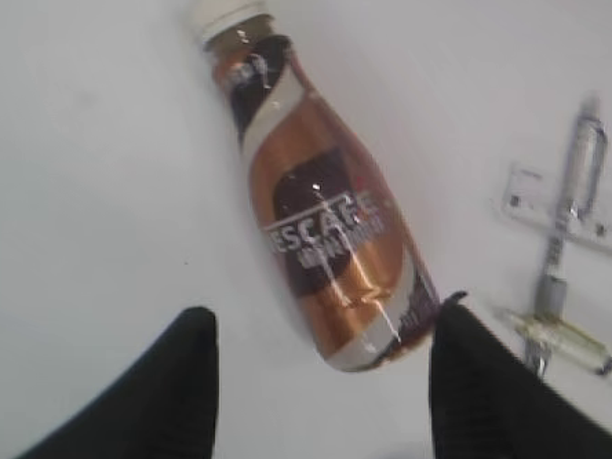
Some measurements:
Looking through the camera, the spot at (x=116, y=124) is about 29.5 cm away.
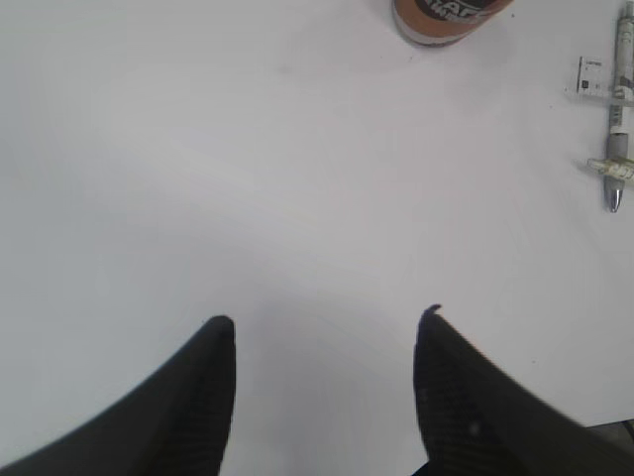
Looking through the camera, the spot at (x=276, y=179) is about 30.6 cm away.
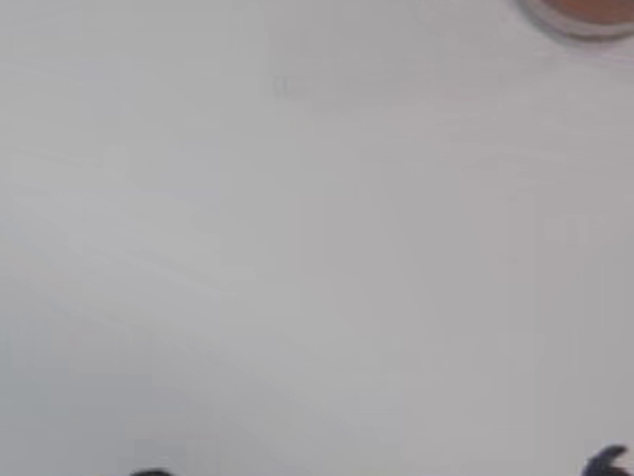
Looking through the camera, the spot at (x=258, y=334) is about 31.0 cm away.
